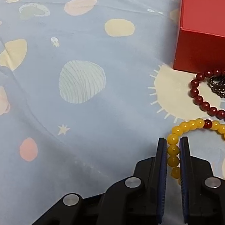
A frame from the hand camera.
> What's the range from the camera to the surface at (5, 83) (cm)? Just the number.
19.2
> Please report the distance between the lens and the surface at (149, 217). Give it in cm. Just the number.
6.5
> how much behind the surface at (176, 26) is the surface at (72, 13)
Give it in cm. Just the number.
3.2
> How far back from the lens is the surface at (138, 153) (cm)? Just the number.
14.4
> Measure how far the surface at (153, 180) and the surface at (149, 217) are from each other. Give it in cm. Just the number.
1.9
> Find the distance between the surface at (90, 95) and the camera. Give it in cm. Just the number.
17.3
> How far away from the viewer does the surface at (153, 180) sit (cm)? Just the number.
8.1
